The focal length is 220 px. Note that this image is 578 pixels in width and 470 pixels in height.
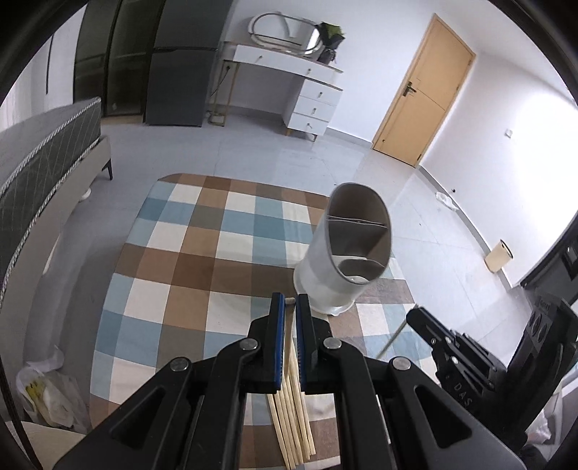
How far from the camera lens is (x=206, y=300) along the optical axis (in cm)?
30.5

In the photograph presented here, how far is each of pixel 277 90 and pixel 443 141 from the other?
2.284m

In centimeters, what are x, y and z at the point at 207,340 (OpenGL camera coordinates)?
(-10.7, -12.5, -26.7)

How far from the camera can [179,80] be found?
1.109m

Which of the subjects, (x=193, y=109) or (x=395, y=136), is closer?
(x=193, y=109)

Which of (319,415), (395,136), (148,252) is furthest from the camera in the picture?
(395,136)

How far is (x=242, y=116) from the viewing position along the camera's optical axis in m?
1.834

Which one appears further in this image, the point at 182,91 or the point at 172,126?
the point at 172,126

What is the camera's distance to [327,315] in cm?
35.1

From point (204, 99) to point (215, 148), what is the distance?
0.475 metres

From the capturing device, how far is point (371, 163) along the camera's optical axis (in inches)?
79.48

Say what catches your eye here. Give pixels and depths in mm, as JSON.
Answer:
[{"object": "table", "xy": [151, 274], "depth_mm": 298}, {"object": "white utensil holder", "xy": [346, 249], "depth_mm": 322}]

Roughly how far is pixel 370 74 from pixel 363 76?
9.3 cm

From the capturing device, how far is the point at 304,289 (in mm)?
333

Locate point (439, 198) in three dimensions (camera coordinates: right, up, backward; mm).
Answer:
(1797, 575, -2163)

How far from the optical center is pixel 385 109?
2.035 m

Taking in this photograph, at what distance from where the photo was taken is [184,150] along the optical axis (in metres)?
1.185

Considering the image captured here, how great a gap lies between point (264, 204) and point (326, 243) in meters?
0.257
